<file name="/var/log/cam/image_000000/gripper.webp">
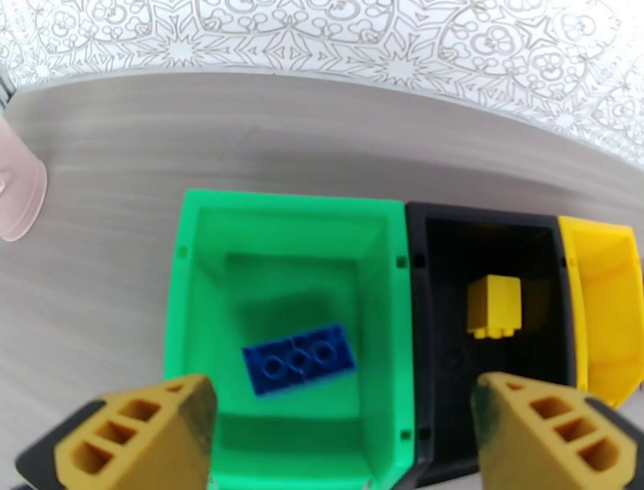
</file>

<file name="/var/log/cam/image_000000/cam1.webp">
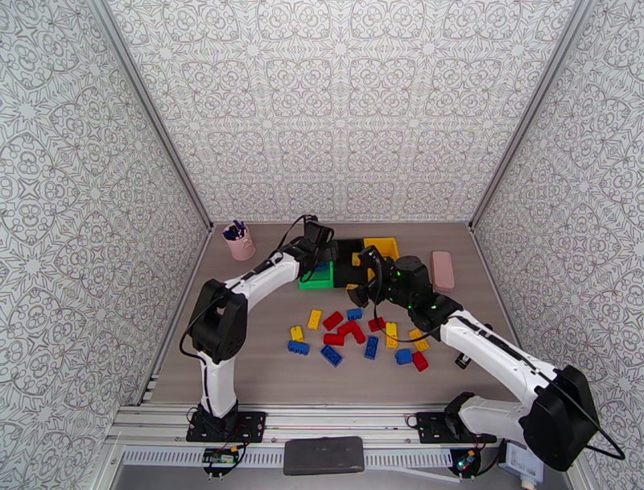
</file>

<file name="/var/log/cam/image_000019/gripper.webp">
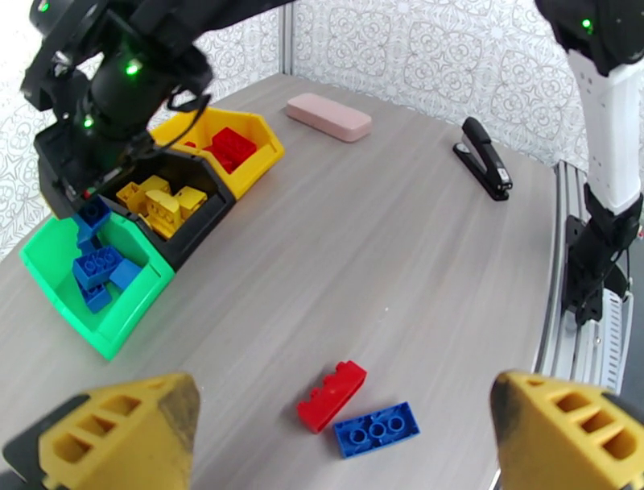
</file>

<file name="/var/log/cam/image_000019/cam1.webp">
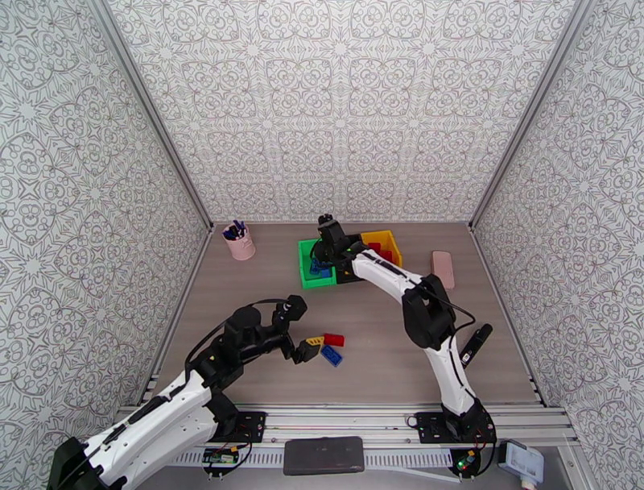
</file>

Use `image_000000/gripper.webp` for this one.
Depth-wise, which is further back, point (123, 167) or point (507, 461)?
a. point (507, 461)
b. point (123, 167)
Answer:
b.
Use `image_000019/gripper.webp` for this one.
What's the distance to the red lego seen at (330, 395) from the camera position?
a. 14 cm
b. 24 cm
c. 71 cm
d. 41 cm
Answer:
b.
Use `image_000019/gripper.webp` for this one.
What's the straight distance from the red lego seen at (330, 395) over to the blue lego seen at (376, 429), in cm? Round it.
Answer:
5 cm.
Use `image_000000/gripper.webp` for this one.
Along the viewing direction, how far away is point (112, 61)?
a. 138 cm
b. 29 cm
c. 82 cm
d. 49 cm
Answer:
b.
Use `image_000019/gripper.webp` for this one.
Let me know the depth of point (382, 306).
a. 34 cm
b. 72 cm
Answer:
a.
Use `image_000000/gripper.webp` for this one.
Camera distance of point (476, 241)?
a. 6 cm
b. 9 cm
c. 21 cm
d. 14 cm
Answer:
c.
